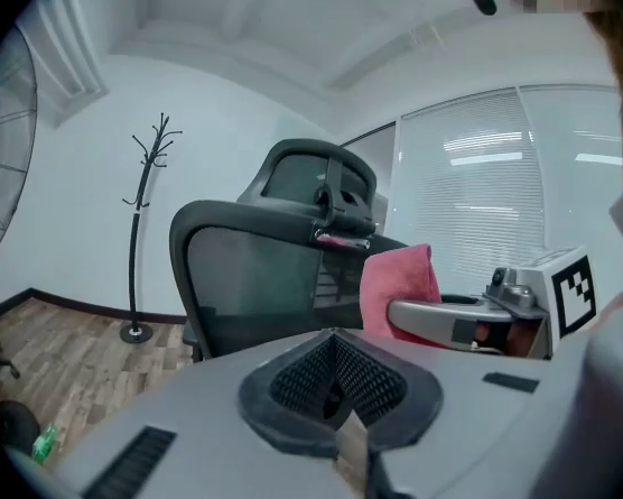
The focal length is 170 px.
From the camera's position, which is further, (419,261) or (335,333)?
(419,261)

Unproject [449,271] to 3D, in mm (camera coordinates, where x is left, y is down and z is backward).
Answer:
(-891, 156, -890)

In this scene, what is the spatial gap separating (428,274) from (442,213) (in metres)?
1.192

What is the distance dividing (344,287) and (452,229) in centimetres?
105.6

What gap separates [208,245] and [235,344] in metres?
0.217

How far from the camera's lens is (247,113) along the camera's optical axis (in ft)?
4.684

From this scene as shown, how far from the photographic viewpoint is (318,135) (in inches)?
75.03

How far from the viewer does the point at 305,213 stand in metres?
0.266

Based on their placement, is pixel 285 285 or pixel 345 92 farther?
pixel 345 92

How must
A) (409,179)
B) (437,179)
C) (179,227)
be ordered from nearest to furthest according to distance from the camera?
(179,227), (437,179), (409,179)

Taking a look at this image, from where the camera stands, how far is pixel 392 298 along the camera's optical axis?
0.465 ft

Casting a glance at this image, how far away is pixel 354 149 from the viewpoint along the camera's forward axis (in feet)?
6.107

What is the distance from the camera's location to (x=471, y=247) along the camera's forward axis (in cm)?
78.9

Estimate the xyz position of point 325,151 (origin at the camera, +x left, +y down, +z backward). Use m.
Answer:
(-0.027, -0.207, -0.325)

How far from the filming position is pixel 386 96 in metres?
1.388

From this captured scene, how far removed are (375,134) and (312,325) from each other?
2035mm

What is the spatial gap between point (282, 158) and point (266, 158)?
1.48 inches

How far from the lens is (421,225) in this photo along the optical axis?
1088mm

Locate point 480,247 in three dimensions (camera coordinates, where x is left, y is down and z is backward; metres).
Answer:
(-1.013, -0.003, -0.741)

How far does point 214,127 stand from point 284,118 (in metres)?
0.785

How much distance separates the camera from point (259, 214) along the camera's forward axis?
0.740 ft

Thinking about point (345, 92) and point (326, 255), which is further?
point (345, 92)

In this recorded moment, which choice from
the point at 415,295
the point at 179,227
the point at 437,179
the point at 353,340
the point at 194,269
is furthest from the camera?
the point at 437,179
